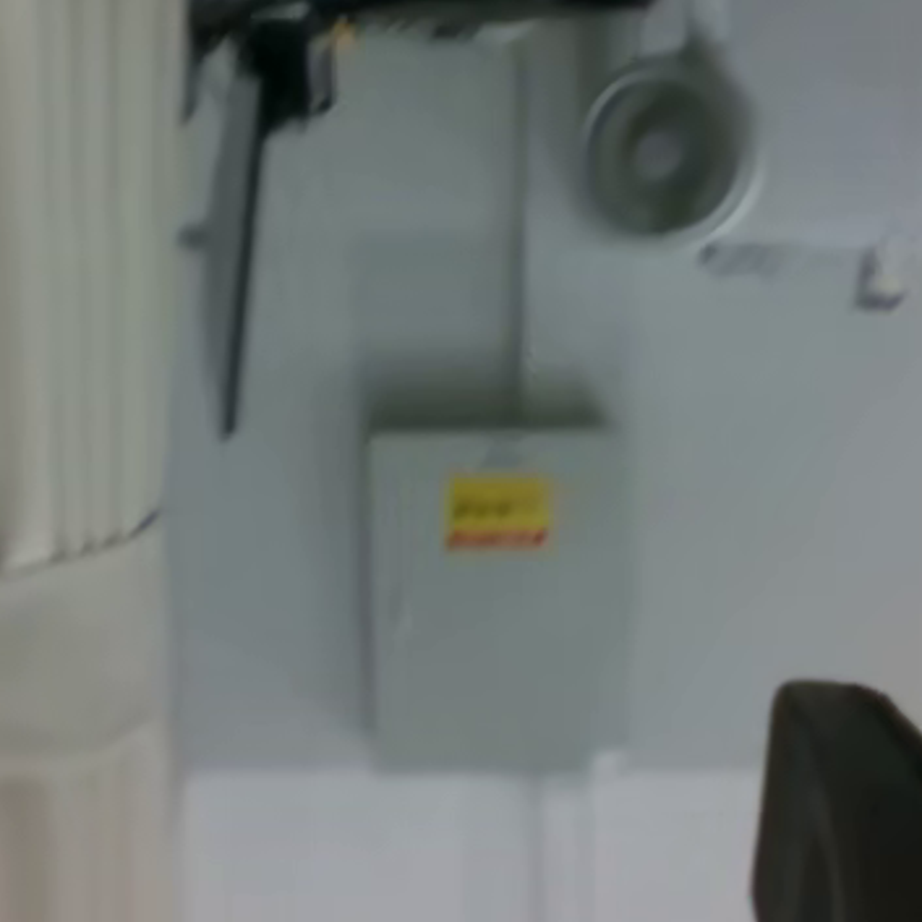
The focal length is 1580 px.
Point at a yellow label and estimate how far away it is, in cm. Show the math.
Location: (494, 510)
Opposite edges: (445, 511), (552, 511)
Span in the image = 552 - 445 = 107 px
Real span ≈ 20.5 cm
Distance from the camera = focal length · real span / span in the image = 1580 · 20.5 / 107 = 302.7 cm
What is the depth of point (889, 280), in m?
2.913
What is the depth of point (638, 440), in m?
3.024
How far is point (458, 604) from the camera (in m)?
3.084
